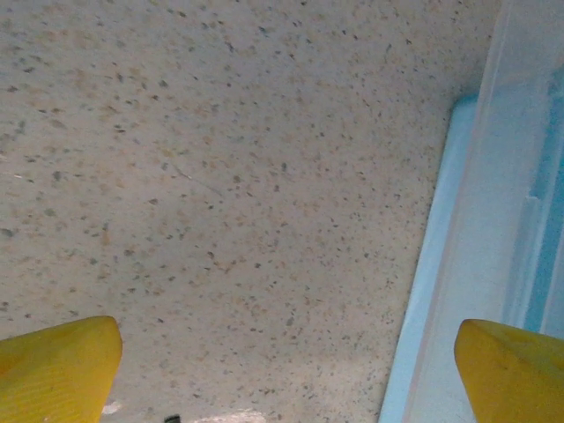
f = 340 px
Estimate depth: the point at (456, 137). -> approx. 0.232 m
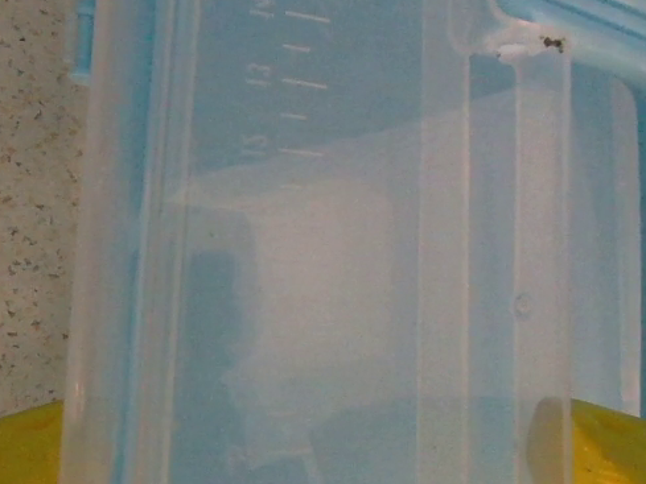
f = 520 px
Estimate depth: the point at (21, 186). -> approx. 0.168 m
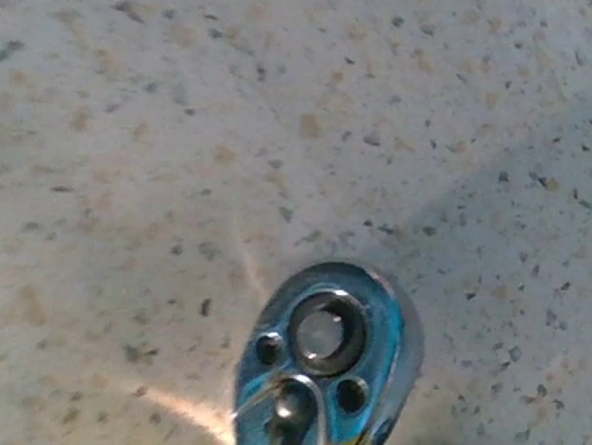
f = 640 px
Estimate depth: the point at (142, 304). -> approx. 0.115 m
